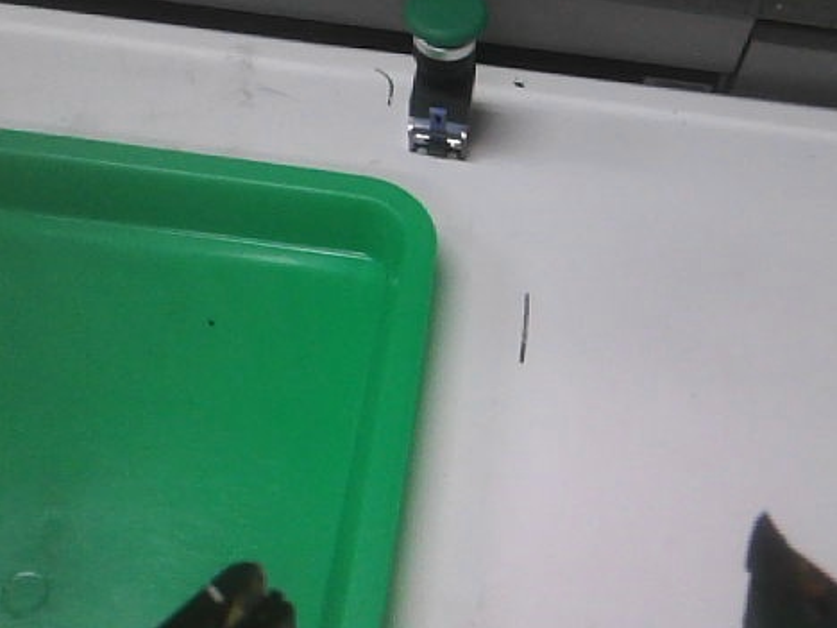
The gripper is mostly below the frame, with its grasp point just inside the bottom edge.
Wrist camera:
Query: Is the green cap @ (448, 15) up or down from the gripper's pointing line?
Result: up
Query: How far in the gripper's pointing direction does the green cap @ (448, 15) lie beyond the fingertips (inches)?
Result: 12.6 inches
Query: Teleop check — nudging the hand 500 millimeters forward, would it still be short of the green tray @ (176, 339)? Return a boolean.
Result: false
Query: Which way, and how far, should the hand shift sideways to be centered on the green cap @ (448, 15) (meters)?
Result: left: 0.026 meters
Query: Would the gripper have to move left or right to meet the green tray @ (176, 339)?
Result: left
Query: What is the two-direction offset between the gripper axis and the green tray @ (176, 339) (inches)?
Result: left: 5.6 inches, down: 1.8 inches
